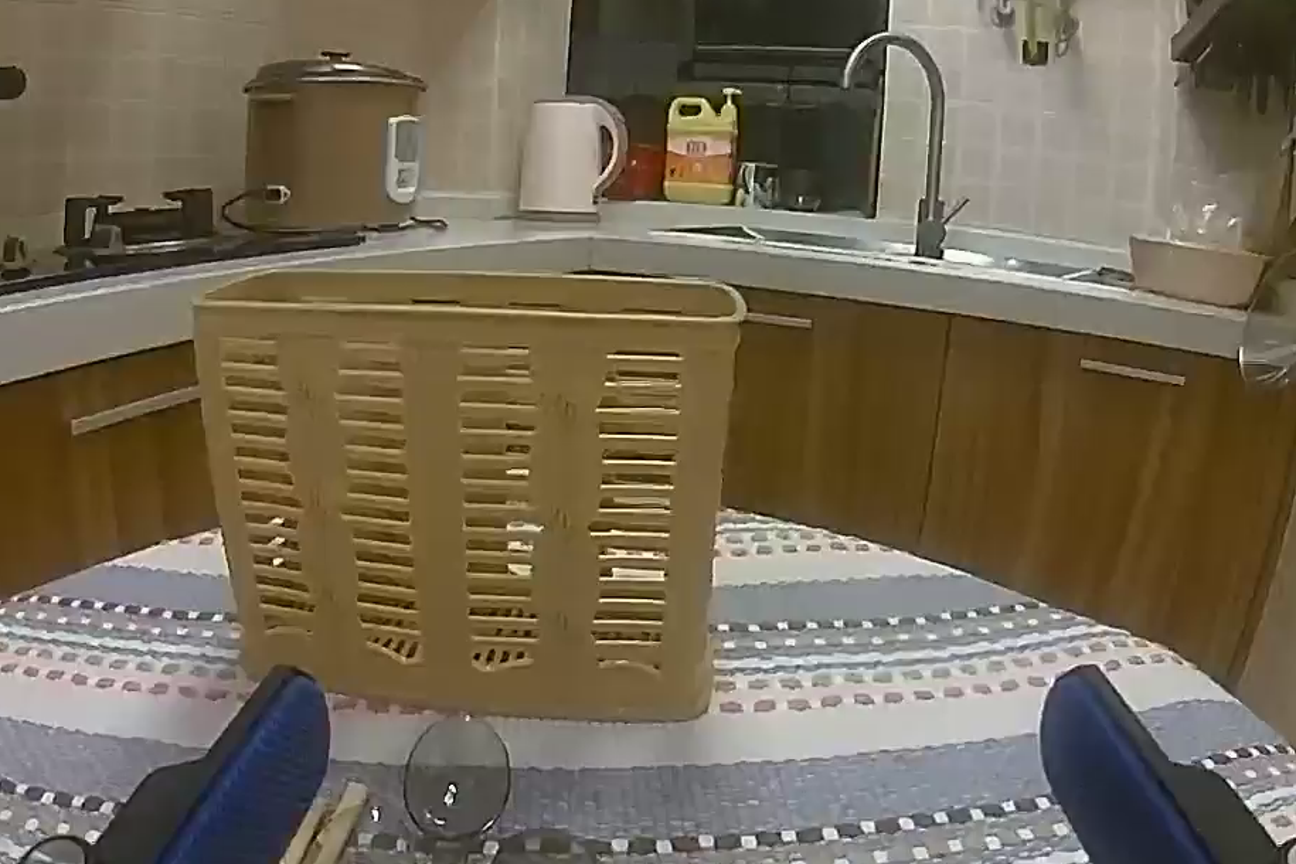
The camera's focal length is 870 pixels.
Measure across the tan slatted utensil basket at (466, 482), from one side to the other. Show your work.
Actual size: about 16.2 cm
Opposite edges: (449, 708), (470, 275)
Size in pixels = sqrt((470 - 449)^2 + (708 - 275)^2) = 434 px
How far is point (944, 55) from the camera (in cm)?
151.2
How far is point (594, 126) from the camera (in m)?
1.574
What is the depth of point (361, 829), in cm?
23.5
